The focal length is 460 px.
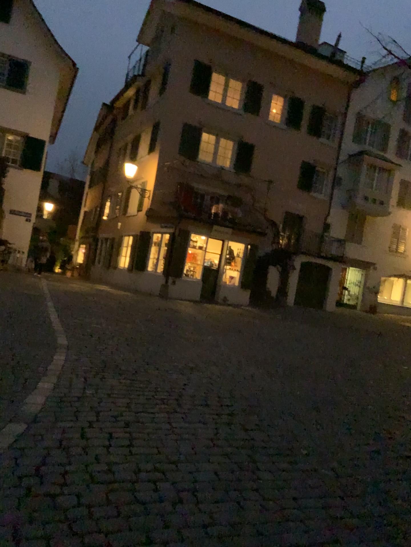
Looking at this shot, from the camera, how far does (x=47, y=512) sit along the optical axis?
89.6 inches

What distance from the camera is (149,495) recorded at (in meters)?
2.58

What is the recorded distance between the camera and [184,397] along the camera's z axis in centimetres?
451

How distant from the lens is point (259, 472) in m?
3.11

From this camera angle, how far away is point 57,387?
4.20 meters

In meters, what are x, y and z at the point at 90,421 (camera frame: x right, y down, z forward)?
(-0.89, 1.18, 3.52)

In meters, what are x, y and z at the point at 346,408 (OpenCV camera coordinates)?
(1.52, 1.50, 4.87)

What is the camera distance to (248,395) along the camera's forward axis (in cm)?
490

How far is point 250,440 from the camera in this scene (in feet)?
12.0

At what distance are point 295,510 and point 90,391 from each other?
224 cm

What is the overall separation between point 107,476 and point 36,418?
0.99 meters

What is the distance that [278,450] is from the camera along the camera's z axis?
3523mm

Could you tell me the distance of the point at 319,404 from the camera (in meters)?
4.91

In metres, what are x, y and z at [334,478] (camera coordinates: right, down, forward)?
(0.90, 1.48, 3.18)

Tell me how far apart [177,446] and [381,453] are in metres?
1.73
